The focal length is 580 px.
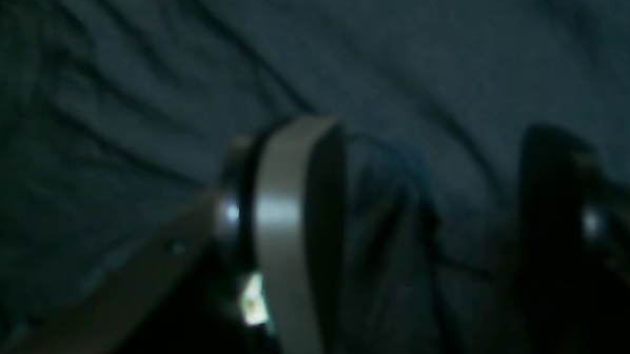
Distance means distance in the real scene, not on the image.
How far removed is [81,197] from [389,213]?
0.180m

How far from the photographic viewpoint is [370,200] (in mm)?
206

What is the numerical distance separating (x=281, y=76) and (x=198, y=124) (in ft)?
0.169

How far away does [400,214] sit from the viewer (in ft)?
0.655

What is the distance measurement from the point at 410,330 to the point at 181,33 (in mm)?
171

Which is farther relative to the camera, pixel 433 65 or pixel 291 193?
pixel 433 65

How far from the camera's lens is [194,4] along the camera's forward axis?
270 millimetres

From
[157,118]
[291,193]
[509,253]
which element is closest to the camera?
[291,193]

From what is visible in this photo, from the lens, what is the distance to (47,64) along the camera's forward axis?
1.105 feet

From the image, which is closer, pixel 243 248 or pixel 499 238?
pixel 243 248

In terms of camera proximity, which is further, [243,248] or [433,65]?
[433,65]

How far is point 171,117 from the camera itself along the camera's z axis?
10.91 inches

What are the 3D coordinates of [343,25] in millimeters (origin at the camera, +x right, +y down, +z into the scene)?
(12, -58, 225)

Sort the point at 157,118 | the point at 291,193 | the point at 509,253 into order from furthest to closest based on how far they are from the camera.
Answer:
1. the point at 157,118
2. the point at 509,253
3. the point at 291,193

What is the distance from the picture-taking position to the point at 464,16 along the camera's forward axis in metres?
0.196

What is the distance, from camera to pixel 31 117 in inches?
13.49

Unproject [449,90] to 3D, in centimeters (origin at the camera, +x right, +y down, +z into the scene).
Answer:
(4.7, -3.0, 19.5)

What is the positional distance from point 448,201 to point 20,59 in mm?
267

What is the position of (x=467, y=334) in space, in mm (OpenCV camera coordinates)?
(49, 51, 180)

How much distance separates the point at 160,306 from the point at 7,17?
339 millimetres

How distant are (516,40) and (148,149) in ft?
0.573

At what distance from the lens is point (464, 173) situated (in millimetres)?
189

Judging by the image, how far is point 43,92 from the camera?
13.22 inches
